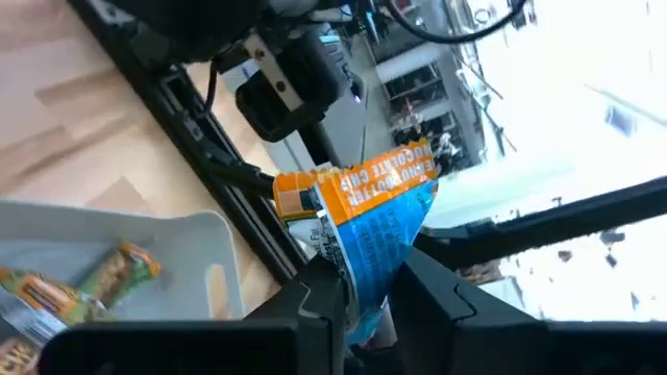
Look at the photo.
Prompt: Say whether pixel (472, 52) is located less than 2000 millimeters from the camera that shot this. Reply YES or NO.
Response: NO.

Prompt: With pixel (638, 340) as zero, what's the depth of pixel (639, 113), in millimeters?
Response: 3086 millimeters.

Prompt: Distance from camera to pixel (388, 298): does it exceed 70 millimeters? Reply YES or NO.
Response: YES.

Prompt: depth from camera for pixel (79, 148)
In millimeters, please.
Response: 274 millimeters.

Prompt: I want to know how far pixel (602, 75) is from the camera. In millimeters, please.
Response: 3337 millimeters.

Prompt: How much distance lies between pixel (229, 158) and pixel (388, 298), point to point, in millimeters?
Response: 336 millimeters.

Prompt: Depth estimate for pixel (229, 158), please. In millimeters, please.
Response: 394 millimeters.

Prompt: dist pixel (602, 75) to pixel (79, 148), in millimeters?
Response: 4347 millimeters.

